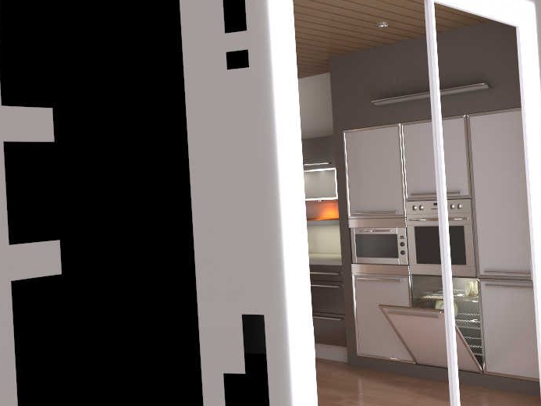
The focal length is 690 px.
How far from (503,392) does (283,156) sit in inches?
131

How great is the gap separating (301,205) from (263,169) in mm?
264

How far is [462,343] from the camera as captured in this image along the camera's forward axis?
5009 mm

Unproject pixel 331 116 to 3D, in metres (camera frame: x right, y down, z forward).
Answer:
(0.60, -0.85, 6.80)

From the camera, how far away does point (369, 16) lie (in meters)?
4.62

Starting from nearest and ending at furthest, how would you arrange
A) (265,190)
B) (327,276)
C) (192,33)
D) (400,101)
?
(192,33), (265,190), (400,101), (327,276)

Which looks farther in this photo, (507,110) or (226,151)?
(507,110)

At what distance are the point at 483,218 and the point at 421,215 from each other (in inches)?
21.1

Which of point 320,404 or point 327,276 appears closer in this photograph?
point 320,404

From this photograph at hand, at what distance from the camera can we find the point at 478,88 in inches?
195

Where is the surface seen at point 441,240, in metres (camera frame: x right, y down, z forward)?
(0.86, 0.19, 3.43)

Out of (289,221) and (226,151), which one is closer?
(226,151)

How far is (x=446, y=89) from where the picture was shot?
5046 mm

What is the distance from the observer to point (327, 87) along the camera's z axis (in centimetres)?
682

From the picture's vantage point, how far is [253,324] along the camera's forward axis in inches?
95.1

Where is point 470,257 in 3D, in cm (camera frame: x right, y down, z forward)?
(150, 41, 514)

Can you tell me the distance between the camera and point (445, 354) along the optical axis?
17.2 feet

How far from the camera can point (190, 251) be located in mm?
2235

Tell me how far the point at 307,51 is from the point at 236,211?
3567 millimetres

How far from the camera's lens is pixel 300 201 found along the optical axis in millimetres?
2647

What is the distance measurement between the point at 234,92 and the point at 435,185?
328 cm

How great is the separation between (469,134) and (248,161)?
10.2 ft

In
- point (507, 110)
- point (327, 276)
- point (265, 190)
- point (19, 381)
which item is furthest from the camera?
point (327, 276)
